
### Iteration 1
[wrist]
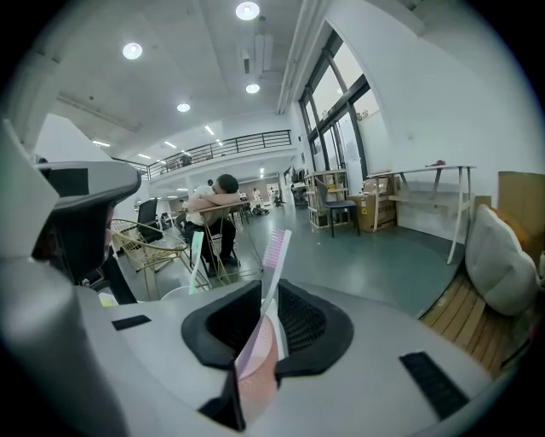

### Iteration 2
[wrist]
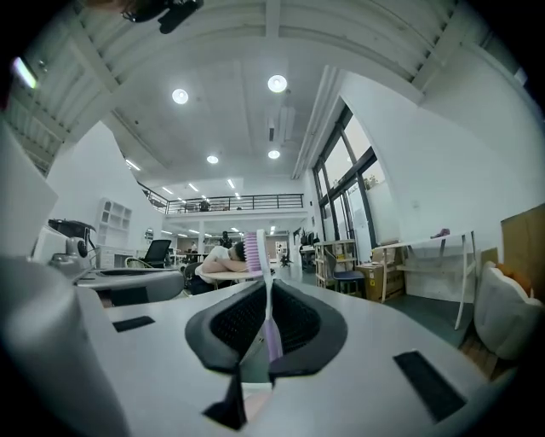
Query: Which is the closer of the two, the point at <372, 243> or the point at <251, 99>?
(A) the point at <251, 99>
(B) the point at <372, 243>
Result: B
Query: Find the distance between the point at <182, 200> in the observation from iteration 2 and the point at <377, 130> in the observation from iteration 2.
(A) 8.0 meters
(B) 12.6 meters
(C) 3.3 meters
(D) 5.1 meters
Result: A
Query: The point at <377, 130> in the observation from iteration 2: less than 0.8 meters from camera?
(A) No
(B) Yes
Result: A
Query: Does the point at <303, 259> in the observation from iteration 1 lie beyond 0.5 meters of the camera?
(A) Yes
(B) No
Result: A
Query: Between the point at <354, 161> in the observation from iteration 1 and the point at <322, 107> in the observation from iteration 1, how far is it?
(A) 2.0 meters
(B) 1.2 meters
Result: A
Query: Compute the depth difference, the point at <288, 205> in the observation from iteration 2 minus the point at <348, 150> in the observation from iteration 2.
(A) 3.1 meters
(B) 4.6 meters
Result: A
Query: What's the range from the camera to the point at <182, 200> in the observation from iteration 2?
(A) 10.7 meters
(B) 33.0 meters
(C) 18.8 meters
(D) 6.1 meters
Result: D
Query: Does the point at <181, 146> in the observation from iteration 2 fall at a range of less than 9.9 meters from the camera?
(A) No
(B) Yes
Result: B
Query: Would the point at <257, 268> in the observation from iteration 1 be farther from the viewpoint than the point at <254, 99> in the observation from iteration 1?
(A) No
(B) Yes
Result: A
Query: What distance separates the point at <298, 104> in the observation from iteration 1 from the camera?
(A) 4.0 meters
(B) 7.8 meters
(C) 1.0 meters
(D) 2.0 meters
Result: A
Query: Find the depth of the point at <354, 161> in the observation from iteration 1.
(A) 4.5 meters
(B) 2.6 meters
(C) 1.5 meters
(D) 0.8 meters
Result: B
